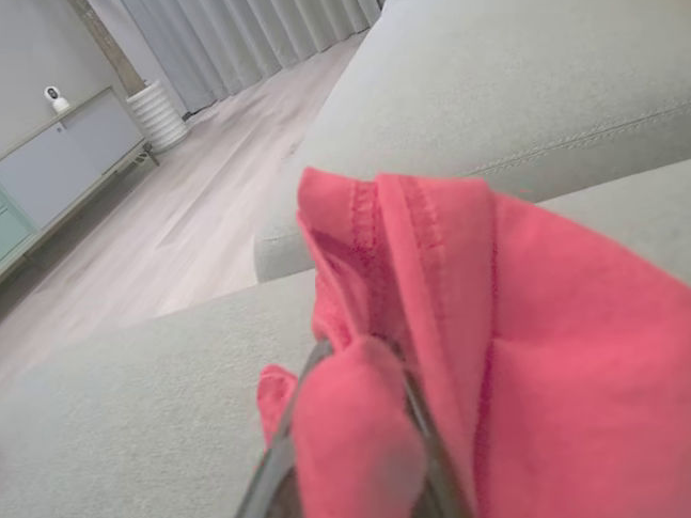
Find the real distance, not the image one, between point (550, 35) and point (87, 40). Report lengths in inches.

139.0 in

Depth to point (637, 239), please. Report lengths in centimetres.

25.9 cm

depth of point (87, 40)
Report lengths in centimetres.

341.8 cm

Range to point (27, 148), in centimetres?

241.4 cm

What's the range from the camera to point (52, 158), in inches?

99.3 in

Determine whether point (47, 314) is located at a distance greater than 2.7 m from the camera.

No

